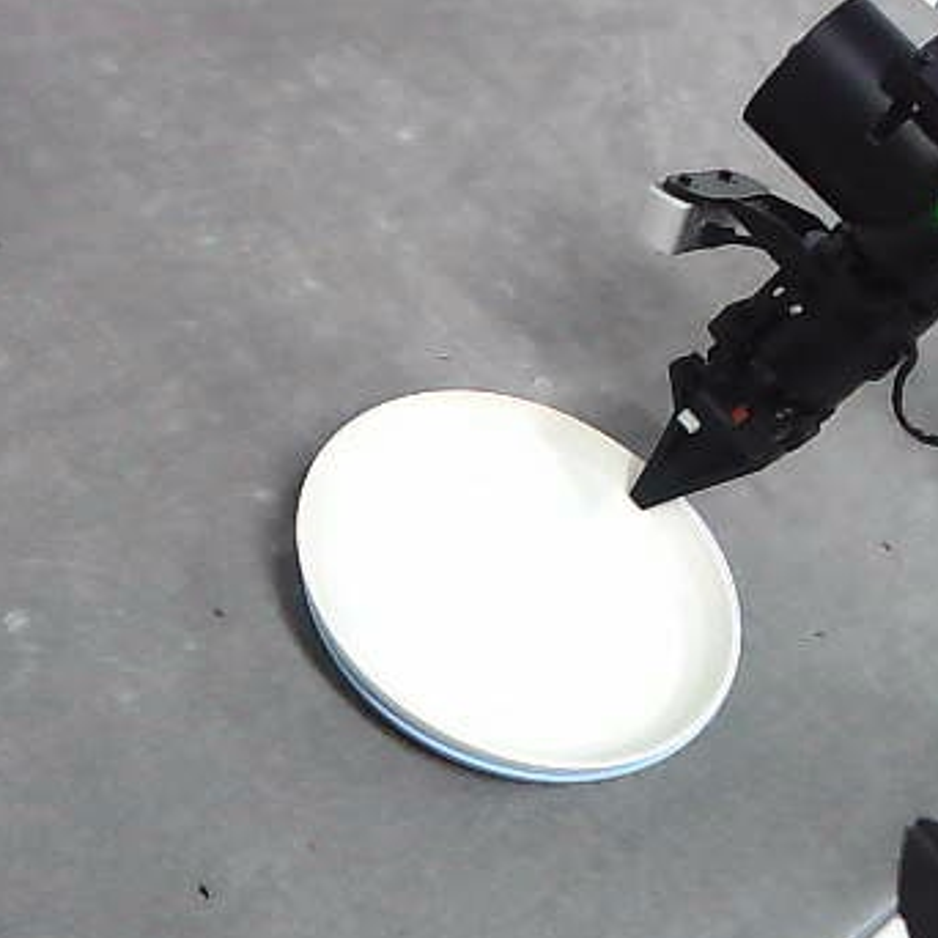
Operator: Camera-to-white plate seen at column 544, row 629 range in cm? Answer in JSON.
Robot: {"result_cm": 54.7}
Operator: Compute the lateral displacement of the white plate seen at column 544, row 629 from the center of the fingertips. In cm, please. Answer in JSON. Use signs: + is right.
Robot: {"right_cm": 4.2}
